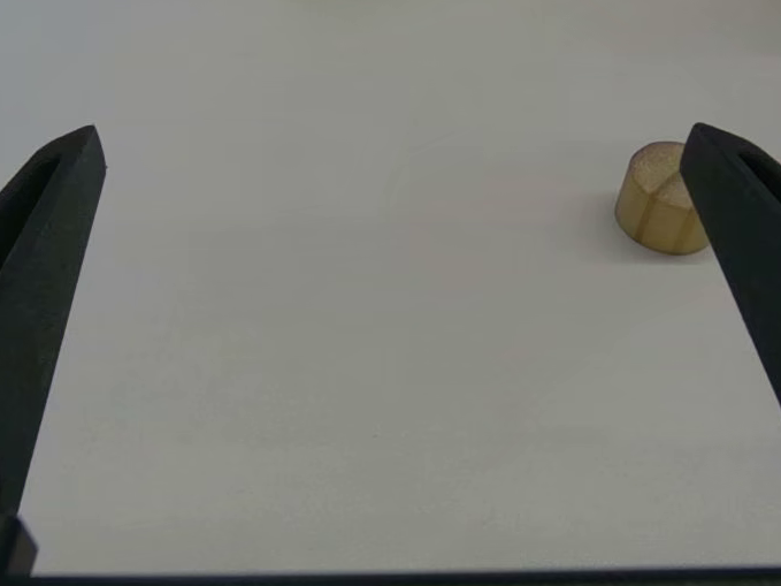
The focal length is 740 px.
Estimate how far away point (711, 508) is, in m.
0.174
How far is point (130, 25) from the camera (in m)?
0.343
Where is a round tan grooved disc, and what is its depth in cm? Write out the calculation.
Position in the image: (656, 200)
Edge pixels: (641, 148), (668, 255)
Apparent size = √((668 - 641)² + (255 - 148)²) = 110 px
True size ≈ 3.5 cm
Distance = focal length × true size / apparent size = 740 × 3.5 / 110 = 23.5 cm
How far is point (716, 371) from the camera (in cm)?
20.2
